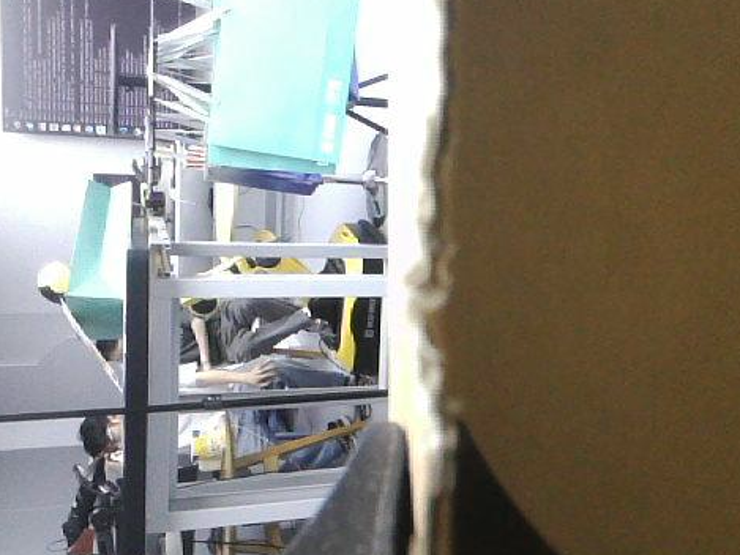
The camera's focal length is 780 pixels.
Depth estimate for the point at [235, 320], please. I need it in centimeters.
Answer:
347.4 cm.
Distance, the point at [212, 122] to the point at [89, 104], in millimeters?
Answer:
2562 mm.
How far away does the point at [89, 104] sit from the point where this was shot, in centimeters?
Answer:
397.1 cm.
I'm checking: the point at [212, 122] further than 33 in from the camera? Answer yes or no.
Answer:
Yes.
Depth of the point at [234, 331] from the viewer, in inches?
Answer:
137.0 in.
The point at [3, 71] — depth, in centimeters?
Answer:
386.7 cm.
